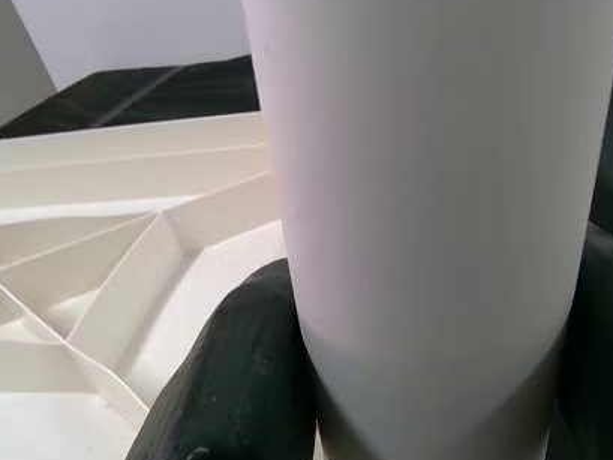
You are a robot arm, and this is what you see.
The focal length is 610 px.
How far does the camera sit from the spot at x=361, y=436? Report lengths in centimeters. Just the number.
7.2
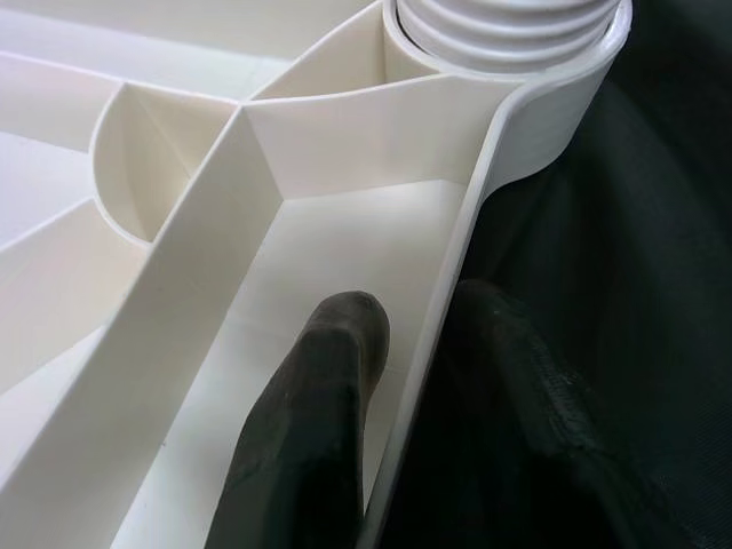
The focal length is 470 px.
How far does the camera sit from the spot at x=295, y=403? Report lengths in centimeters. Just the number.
6.0
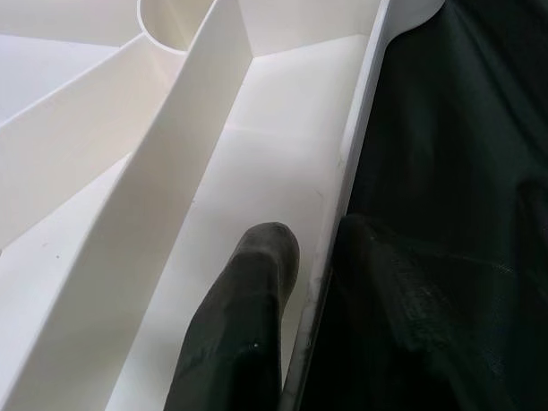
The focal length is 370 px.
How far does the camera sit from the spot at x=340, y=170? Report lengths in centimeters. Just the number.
9.2
